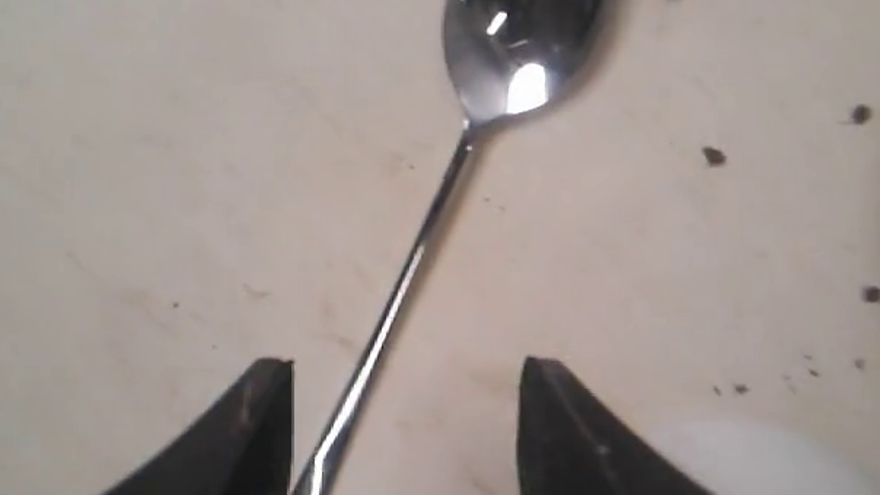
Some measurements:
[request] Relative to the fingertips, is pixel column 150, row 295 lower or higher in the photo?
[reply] higher
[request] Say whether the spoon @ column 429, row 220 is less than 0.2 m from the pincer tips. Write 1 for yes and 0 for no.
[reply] 1
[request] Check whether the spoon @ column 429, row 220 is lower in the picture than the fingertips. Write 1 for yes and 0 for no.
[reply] 0
